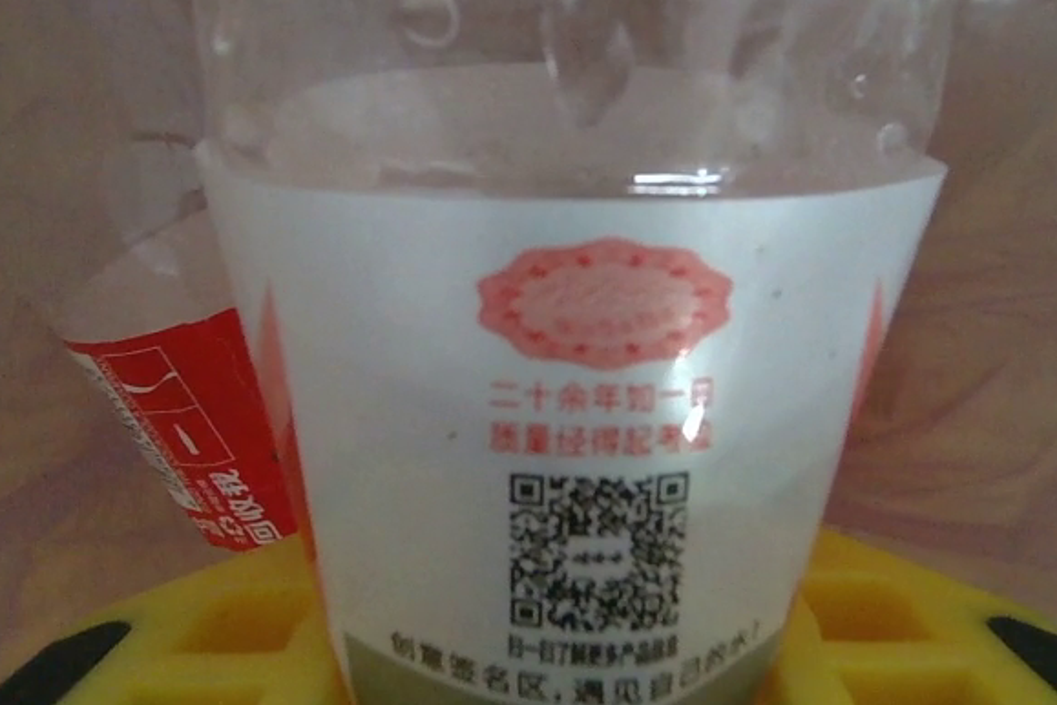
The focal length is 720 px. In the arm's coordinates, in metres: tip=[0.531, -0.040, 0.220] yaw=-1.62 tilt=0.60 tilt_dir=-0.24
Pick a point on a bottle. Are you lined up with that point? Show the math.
Bottle: at (75, 163)
Where the gripper would land, going straight down: (550, 548)
Error right in the image ≈ -0.073 m
Error up in the image ≈ 0.055 m
Image right, in the arm's axes = (cos(yaw), sin(yaw)) = (cos(-1.62), sin(-1.62)) = (-0.049, -0.999)
Image up, in the arm's axes = (-sin(yaw), cos(yaw)) = (0.999, -0.049)
Move = error right × image right + error up × image up = -0.073 × (-0.049, -0.999) + 0.055 × (0.999, -0.049) = (0.059, 0.070) m
New position = tip + move = (0.531, -0.040) + (0.059, 0.070) = (0.590, 0.030) m
Distance to move = √(0.059² + 0.070²) = 0.092 m
Lined up (within 0.02 m)? 0.092 ≥ 0.02, so no
